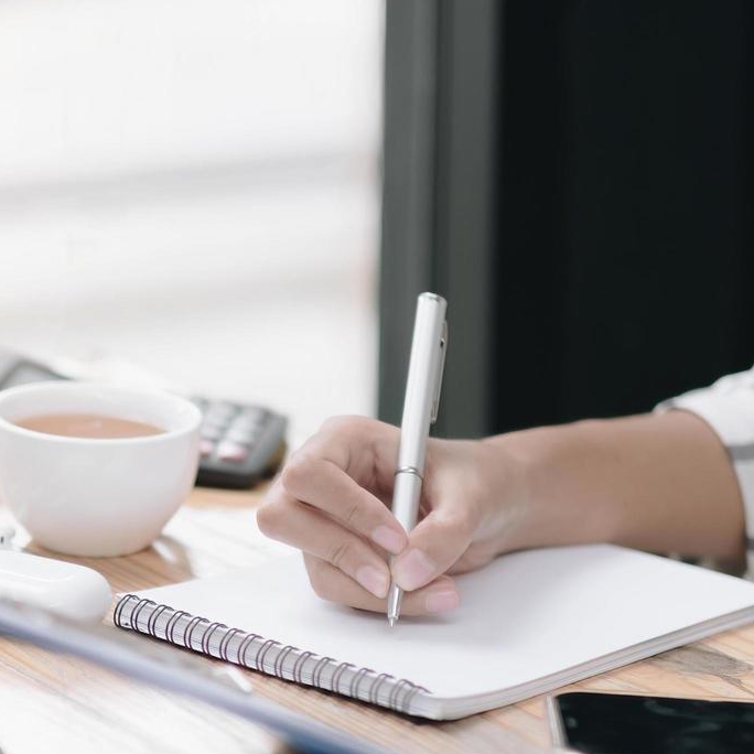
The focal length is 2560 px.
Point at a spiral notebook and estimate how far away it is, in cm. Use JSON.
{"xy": [466, 644], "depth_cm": 94.5}
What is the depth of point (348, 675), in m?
0.909
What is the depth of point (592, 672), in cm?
93.3
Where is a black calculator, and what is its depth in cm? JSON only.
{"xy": [219, 445], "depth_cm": 117.8}
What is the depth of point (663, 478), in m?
1.125
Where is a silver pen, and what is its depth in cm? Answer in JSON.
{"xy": [418, 419], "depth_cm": 102.3}
